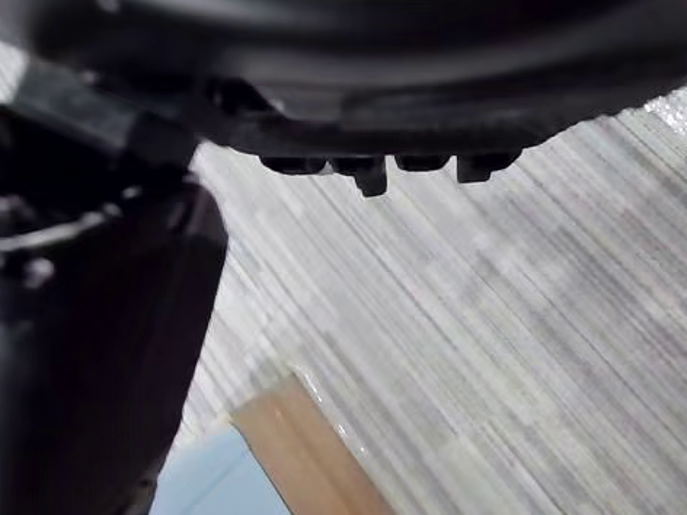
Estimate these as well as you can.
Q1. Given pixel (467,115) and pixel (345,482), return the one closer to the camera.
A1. pixel (467,115)

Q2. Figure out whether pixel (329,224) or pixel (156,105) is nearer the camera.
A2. pixel (156,105)

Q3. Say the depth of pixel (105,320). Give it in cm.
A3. 6.3

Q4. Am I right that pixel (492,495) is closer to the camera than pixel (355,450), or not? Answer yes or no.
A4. yes

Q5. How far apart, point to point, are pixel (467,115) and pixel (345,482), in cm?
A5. 103.9

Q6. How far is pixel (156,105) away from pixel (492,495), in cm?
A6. 97.8

